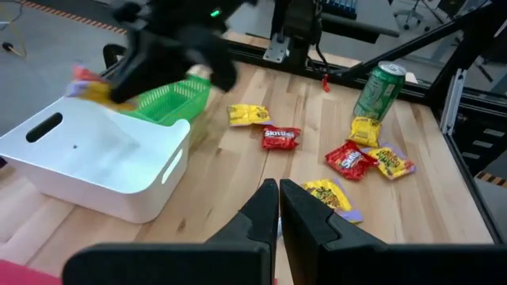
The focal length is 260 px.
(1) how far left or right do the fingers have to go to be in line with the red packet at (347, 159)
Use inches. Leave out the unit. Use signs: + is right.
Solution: +5.9
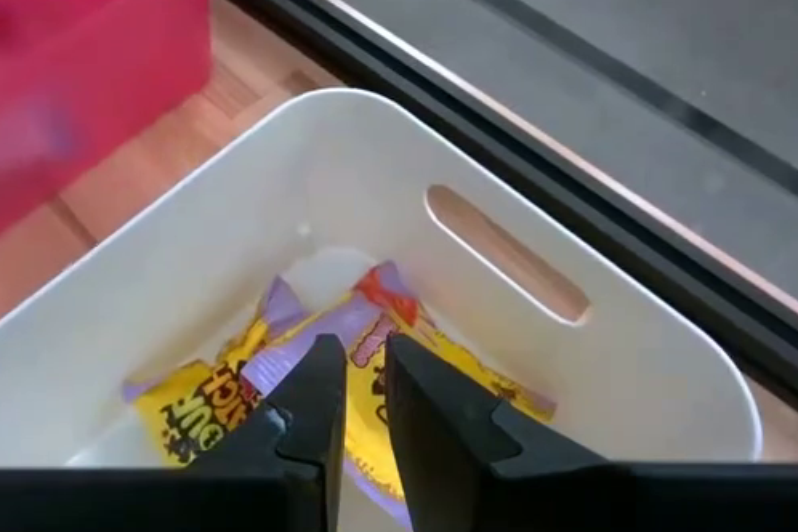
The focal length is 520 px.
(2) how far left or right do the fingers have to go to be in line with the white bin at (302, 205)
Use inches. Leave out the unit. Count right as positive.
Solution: -0.7
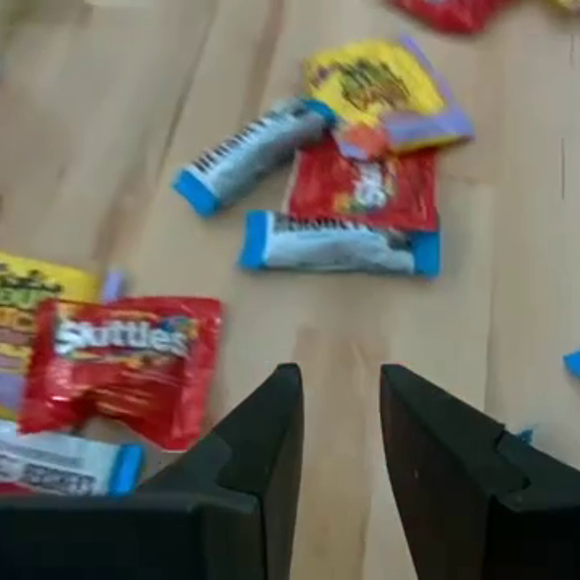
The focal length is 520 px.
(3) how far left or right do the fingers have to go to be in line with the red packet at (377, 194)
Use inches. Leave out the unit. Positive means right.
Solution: +1.2
